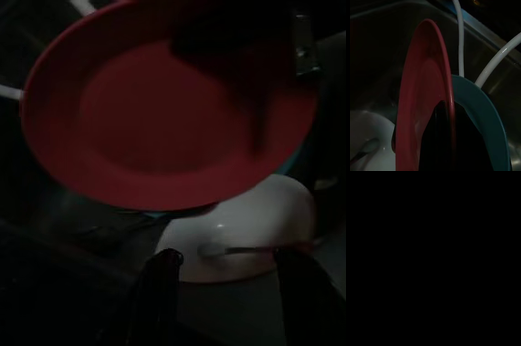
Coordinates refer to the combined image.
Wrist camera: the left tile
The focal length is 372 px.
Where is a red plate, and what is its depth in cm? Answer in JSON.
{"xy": [170, 120], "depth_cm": 28.4}
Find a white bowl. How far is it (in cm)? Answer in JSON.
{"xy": [243, 233], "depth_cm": 31.6}
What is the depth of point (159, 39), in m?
0.225
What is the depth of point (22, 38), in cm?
37.0
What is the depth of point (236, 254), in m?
0.307
